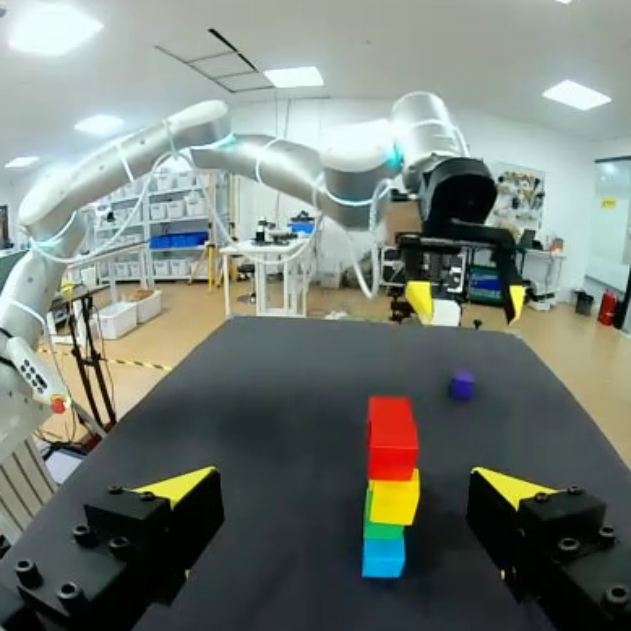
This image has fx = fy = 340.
Q1. Assuming the small purple cube @ (464, 382) and the red cube @ (391, 425) were identical in real size, which would cover more pixels, the red cube @ (391, 425) or the small purple cube @ (464, 382)?
A. the small purple cube
B. the red cube
A1. B. the red cube

Q2. If you crop this photo from the bottom edge upward, is the small purple cube @ (464, 382) the last of the two to be cut away, compared with the yellow cube @ (396, 498)?
A. yes
B. no
A2. A. yes

Q3. If depth keying removed only the more distant of the small purple cube @ (464, 382) and the red cube @ (391, 425), would the red cube @ (391, 425) stay in the picture?
A. no
B. yes
A3. B. yes

